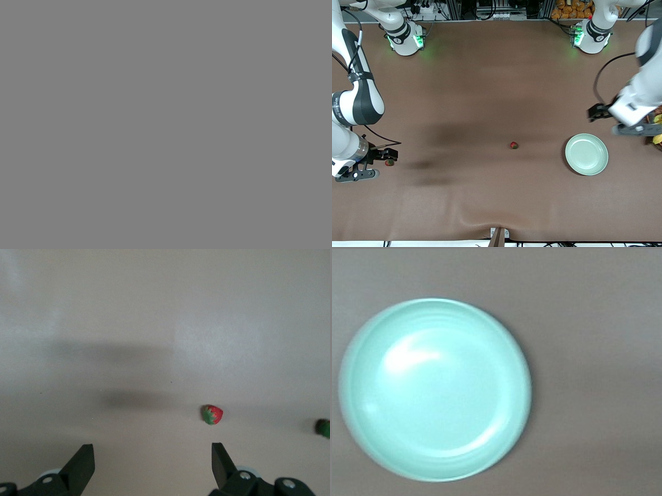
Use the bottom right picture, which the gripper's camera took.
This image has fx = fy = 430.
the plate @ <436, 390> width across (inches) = 8
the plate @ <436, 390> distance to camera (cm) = 48
